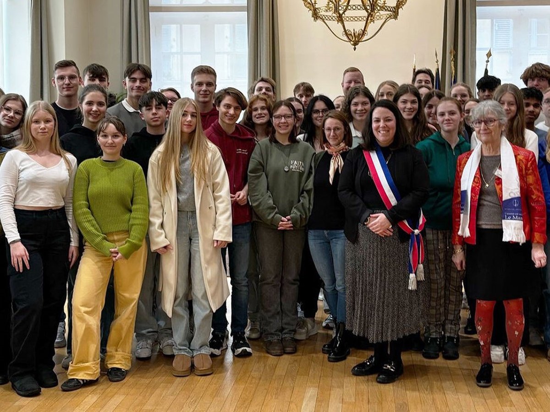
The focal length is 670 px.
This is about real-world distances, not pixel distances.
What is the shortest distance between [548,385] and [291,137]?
196 cm

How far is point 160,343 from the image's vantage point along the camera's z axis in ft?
13.0

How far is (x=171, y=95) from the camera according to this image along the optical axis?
467 cm

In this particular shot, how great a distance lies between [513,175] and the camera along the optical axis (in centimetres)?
333

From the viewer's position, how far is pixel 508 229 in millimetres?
3309

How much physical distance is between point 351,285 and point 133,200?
49.5 inches

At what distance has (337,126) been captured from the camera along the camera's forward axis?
3828 millimetres

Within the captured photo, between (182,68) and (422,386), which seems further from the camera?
(182,68)

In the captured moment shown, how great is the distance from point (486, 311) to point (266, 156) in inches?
59.3

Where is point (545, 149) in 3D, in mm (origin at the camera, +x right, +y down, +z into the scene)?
(1553, -325, 3826)

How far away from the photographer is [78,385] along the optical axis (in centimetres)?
343

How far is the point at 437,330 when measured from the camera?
3.96 metres

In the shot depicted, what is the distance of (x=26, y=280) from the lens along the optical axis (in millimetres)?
3301

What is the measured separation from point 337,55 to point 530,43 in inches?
93.0

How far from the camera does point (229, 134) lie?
3998mm

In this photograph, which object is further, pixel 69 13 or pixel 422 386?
pixel 69 13

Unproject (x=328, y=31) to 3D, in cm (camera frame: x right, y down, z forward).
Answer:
(67, -218, 831)

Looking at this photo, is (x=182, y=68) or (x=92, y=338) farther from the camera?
(x=182, y=68)

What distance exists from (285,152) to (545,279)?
69.1 inches

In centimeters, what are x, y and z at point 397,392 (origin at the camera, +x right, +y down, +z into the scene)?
(62, 94, 336)

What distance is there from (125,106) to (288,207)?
123 cm
